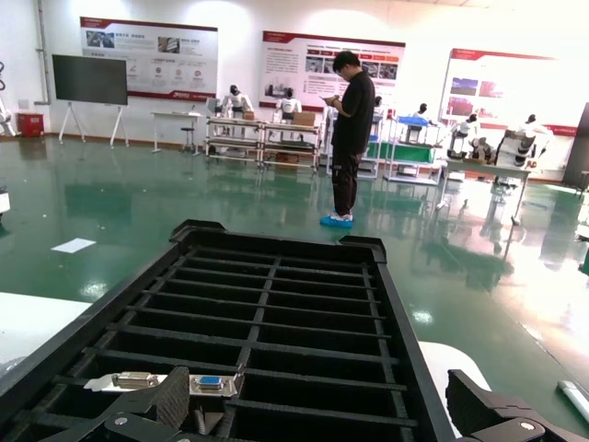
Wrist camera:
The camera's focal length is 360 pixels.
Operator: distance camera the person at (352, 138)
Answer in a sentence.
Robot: I'd say 9.9 ft.
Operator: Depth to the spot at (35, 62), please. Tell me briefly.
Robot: 20.7 ft, roughly.
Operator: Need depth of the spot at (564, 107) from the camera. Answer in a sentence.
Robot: The spot at (564, 107) sits about 19.8 ft away.
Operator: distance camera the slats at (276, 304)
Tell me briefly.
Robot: Somewhere near 1.6 ft.
